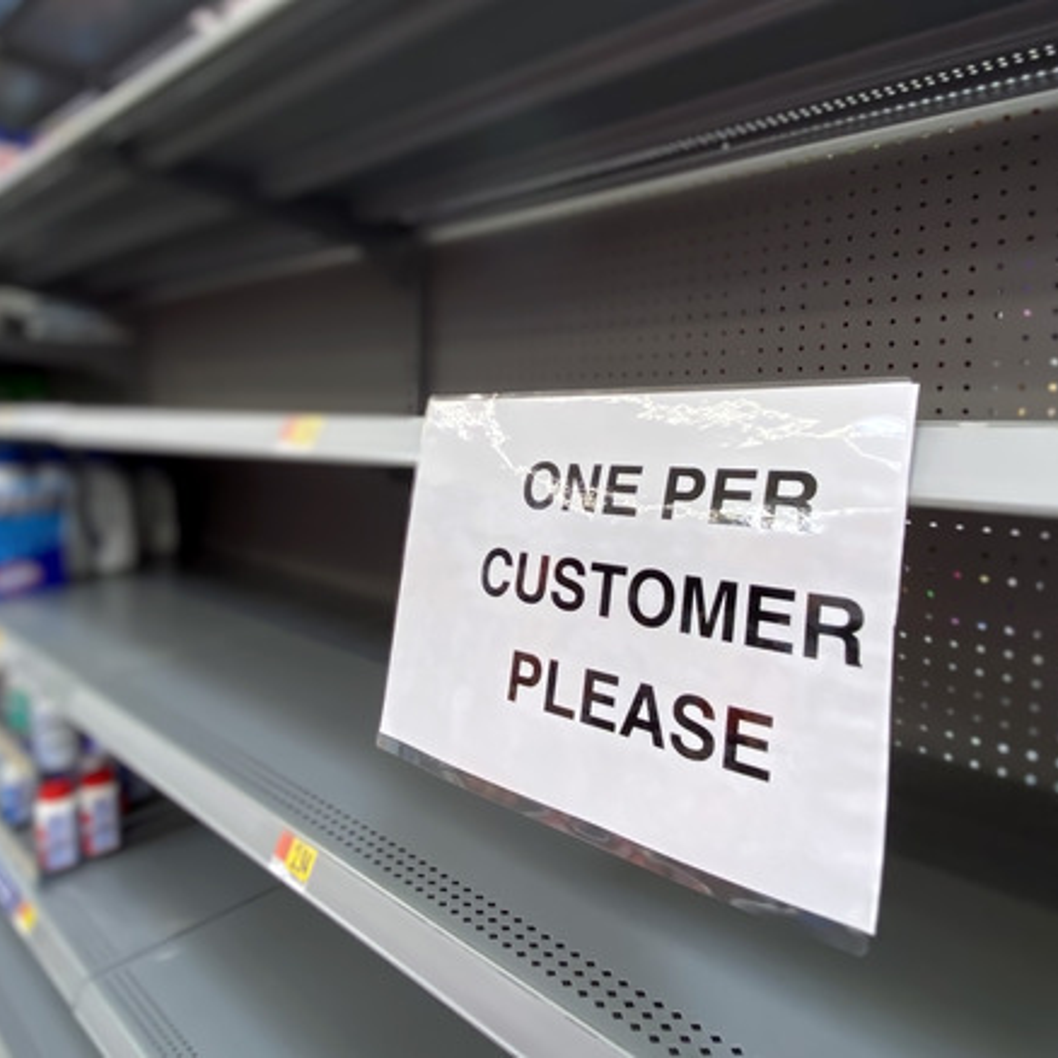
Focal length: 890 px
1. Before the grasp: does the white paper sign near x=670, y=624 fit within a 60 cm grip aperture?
yes
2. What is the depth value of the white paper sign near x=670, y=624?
427 mm
